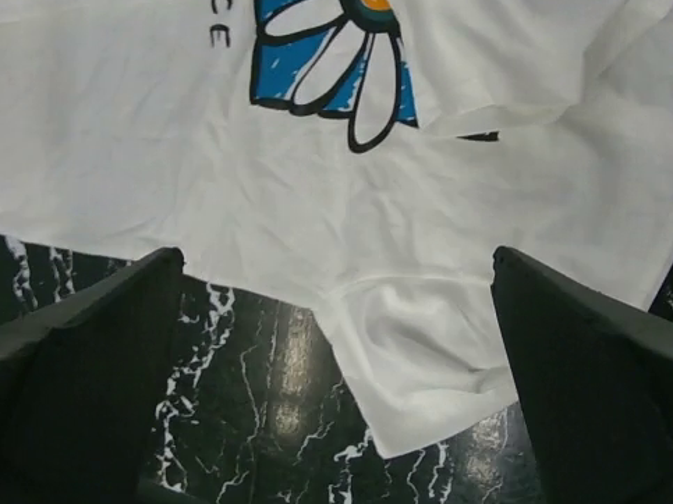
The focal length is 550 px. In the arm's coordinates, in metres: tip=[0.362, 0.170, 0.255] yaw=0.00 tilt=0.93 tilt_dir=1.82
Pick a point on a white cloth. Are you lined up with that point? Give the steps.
White cloth: at (134, 119)
Where the gripper would land if lowered vertically: (449, 221)
Gap right in the picture ≈ -0.260 m
Gap up in the picture ≈ 0.085 m
Picture right, in the arm's axes = (cos(yaw), sin(yaw)) = (cos(0.00), sin(0.00)) = (1.000, 0.000)
Picture up, in the arm's axes = (-sin(yaw), cos(yaw)) = (0.000, 1.000)
Move = gap right × picture right + gap up × picture up = -0.260 × (1.000, 0.000) + 0.085 × (0.000, 1.000) = (-0.260, 0.085) m
Target = tip + move = (0.362, 0.170) + (-0.260, 0.085) = (0.102, 0.255) m
Length of the move = √((-0.260)² + 0.085²) = 0.274 m
Lined up (within 0.02 m)? 0.274 ≥ 0.02, so no
